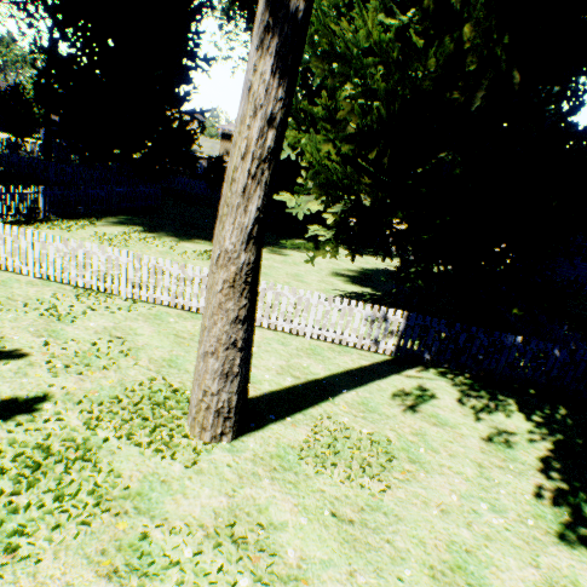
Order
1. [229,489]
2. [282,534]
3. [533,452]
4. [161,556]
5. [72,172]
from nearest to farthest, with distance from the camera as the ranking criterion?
[161,556] < [282,534] < [229,489] < [533,452] < [72,172]

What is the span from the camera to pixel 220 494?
5.02m

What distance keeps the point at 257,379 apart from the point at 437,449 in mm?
3661

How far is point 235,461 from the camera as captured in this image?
18.4 ft

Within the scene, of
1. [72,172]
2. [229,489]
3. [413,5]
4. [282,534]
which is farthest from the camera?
[72,172]

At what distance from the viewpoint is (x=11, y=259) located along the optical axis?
10.9m

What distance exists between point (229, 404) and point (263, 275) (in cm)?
982

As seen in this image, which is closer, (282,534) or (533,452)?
(282,534)

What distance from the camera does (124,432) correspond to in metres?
5.87

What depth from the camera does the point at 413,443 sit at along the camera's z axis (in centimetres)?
660

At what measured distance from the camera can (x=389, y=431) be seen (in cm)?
684

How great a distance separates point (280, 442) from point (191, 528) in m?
1.98

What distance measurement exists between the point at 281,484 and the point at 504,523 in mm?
3220

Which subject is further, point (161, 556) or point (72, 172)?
point (72, 172)

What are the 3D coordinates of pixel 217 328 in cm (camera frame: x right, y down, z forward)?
(-103, 50, 545)

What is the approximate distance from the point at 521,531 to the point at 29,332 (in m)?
9.40

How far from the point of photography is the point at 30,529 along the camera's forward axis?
4.27 metres

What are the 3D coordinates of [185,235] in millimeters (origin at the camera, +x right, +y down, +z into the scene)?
(-5203, -2811, 19709)

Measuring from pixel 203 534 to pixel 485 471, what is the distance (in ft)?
15.1

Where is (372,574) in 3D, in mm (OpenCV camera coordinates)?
(897, 3182, 4203)

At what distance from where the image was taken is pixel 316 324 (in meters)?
9.99

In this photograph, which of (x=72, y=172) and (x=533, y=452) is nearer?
(x=533, y=452)

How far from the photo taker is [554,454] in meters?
6.90
